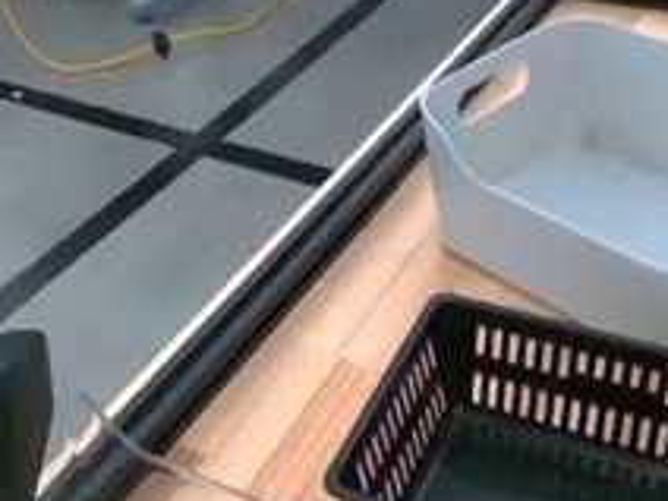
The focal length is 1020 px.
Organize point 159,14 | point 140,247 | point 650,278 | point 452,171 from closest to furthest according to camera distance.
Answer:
point 650,278
point 452,171
point 140,247
point 159,14

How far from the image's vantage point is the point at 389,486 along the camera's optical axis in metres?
0.392

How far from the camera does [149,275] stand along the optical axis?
1.886 meters

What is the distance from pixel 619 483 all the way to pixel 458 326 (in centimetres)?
8.7

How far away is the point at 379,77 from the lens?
2441mm

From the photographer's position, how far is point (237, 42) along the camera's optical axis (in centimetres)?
264.1

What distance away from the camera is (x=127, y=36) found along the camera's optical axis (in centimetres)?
269.0

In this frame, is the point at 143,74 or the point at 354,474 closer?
the point at 354,474

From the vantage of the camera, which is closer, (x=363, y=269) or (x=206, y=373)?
(x=206, y=373)

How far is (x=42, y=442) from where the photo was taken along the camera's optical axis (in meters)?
0.105

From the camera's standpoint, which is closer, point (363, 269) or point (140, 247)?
point (363, 269)

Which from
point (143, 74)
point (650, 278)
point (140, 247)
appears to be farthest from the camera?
point (143, 74)

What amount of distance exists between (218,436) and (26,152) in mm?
1937

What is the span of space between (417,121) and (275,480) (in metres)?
0.257

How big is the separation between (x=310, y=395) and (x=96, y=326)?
138.5 cm

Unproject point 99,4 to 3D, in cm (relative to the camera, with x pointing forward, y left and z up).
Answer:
(286.7, 67.6, 70.5)

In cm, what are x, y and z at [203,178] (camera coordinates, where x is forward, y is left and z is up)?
(213.9, 27.9, 15.4)

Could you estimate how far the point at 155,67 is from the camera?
8.366 feet

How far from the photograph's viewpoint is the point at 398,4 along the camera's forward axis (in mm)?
2760

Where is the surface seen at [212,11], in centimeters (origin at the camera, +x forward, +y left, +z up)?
(279.0, 34.0, 66.4)

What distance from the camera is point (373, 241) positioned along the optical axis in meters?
0.544

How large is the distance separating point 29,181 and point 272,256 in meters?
1.771

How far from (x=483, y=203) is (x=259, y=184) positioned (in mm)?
1637
